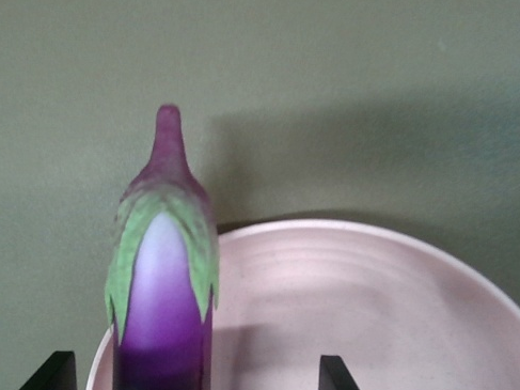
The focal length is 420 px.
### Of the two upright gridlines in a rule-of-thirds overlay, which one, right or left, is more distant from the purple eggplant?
right

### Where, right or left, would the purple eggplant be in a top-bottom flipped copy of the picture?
left

